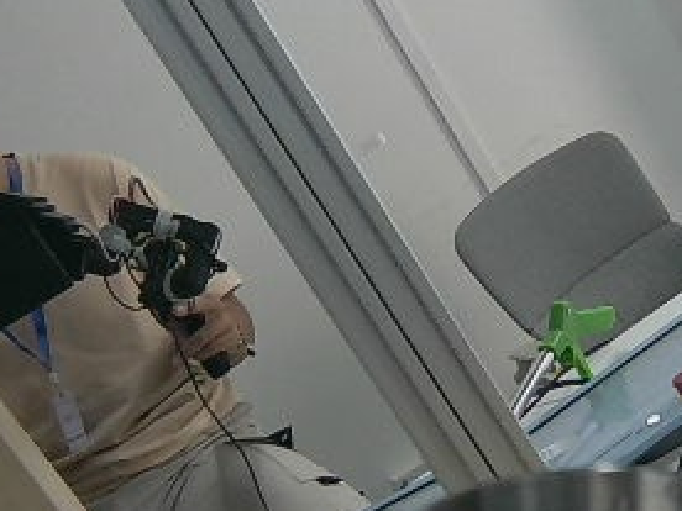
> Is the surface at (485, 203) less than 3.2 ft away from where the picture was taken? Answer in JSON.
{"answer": false}
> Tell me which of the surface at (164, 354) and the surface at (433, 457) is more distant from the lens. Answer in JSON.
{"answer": "surface at (164, 354)"}
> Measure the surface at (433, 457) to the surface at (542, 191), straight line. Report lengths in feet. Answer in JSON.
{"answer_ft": 5.3}
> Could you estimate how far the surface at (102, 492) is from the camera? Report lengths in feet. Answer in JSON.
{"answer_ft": 5.7}
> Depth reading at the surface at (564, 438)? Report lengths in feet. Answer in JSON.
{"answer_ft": 3.9}
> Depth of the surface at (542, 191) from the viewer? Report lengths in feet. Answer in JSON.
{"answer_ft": 7.4}
